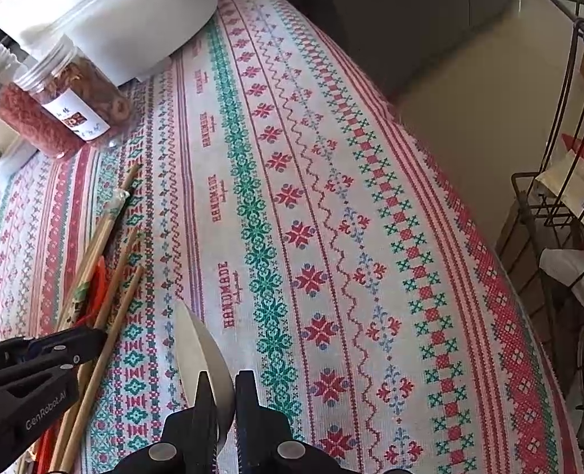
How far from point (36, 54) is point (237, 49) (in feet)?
0.609

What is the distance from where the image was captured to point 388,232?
0.185 meters

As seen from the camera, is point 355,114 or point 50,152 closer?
point 355,114

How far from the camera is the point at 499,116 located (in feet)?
1.847

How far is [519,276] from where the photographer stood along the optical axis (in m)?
0.309

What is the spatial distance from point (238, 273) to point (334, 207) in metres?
0.067

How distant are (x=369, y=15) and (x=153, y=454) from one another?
0.545m

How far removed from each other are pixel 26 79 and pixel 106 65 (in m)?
0.100

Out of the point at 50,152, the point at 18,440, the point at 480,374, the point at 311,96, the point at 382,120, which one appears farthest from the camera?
the point at 50,152

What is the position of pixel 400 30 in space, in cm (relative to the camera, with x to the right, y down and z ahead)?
(19.0, -34.1, 48.6)

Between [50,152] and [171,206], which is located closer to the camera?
[171,206]

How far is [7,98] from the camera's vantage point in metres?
0.231

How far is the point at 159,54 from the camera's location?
311 mm

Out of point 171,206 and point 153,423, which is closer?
point 153,423

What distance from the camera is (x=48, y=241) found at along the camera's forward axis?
0.882 ft

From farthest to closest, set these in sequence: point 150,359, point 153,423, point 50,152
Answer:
point 50,152
point 150,359
point 153,423

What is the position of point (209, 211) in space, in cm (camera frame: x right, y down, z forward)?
(-5.4, -1.8, 22.7)

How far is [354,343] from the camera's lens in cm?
16.4

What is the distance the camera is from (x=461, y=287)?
0.522ft

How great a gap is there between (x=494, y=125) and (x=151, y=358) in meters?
0.661

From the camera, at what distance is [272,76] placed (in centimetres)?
27.4

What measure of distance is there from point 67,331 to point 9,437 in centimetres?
10.9

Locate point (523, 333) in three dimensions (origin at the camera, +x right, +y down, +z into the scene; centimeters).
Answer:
(11.8, 4.1, 14.3)
